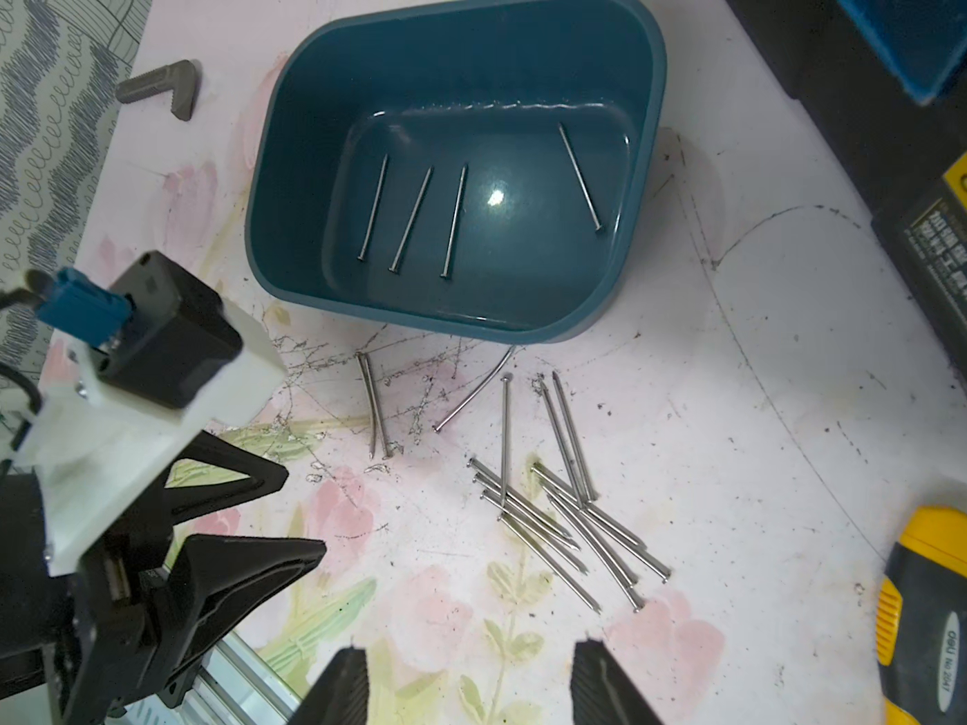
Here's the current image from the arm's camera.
> How far is the yellow-and-black utility knife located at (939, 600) laterally from where the fingertips are, in cm? Answer in a sentence.
To line the gripper up with the yellow-and-black utility knife, it needs to move 19.2 cm to the right.
